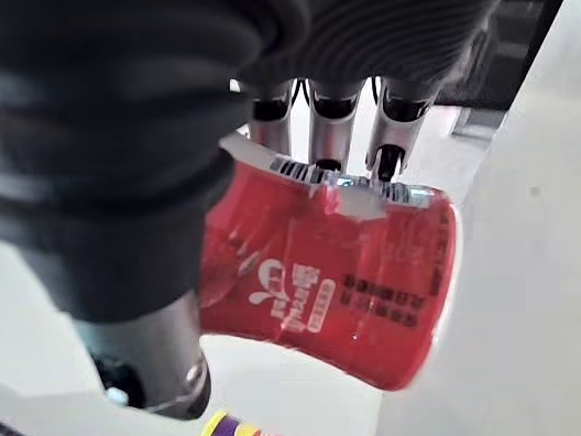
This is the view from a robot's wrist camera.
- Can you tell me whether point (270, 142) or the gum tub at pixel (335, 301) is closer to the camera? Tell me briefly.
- The gum tub at pixel (335, 301) is nearer.
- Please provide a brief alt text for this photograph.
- Robotic hand at a red container
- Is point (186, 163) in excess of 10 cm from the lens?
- No.
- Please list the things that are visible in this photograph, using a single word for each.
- Fingers, container, surface
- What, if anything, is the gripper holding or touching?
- A red container with white lettering
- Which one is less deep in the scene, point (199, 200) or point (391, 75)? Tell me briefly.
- Point (199, 200) sits closer.
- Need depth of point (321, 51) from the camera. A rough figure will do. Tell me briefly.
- Close to 8 cm.
